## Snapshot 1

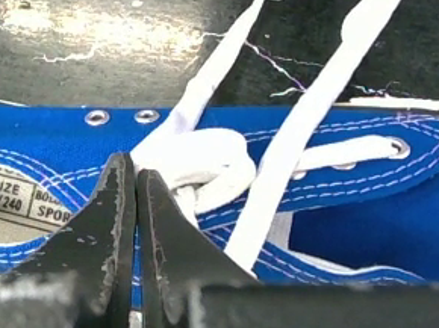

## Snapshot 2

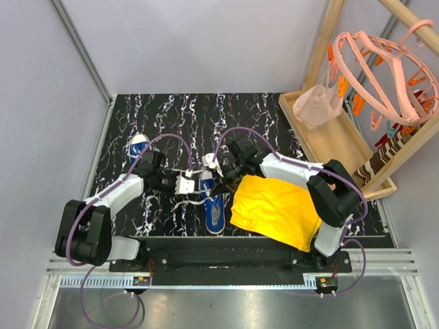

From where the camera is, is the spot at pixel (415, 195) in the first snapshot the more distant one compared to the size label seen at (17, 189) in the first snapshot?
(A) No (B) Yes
A
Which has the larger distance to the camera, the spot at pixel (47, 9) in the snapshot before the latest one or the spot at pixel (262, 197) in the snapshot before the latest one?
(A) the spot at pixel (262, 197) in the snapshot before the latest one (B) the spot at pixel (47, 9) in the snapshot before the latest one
B
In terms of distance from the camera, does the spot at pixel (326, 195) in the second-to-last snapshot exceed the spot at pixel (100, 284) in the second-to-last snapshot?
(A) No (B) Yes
B
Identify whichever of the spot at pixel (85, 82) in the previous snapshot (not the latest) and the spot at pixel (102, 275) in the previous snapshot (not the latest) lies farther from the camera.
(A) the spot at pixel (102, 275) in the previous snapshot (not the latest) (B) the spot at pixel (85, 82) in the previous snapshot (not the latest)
B
